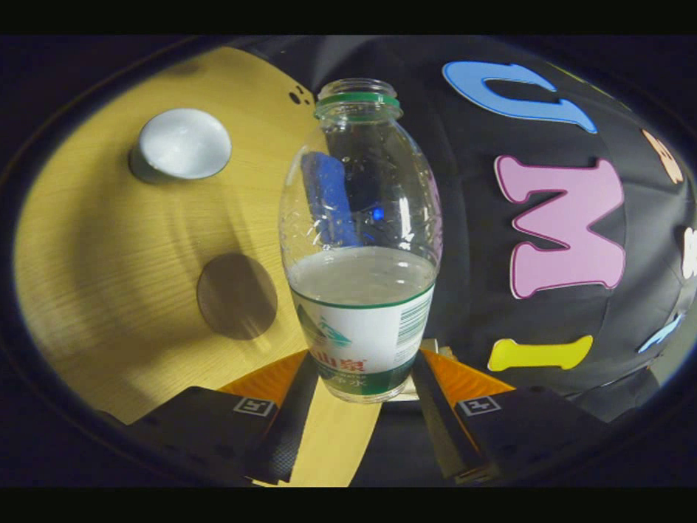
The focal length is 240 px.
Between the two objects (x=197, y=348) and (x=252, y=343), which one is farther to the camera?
(x=252, y=343)

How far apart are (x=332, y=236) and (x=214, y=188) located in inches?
9.72

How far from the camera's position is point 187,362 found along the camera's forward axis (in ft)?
0.557

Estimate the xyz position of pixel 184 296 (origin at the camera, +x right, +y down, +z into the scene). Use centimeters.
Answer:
(-16.2, 3.7, 19.1)

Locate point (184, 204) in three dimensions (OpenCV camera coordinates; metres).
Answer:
(-0.177, -0.069, 0.203)

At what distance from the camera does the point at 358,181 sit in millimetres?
71

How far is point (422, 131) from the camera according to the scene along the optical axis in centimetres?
47.0

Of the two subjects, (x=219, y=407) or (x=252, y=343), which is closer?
(x=219, y=407)

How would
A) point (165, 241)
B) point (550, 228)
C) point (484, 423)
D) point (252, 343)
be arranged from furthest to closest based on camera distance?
1. point (550, 228)
2. point (252, 343)
3. point (165, 241)
4. point (484, 423)

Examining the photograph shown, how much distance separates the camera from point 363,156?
7.1cm

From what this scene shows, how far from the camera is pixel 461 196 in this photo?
0.462m

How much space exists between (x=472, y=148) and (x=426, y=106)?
160 mm

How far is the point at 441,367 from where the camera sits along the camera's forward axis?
4.14 inches

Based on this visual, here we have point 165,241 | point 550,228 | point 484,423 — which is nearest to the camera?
point 484,423

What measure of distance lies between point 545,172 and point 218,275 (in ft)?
2.121

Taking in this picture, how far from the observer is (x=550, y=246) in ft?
1.225

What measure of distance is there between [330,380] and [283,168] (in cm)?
37.2

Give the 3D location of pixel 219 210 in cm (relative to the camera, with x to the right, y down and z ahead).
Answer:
(-15.6, -6.9, 25.0)

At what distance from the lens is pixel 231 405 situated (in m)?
0.066

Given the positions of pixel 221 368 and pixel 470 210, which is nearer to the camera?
pixel 221 368

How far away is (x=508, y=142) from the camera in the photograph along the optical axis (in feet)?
1.314

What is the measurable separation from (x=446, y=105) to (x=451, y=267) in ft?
1.425

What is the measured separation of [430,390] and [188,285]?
230 millimetres
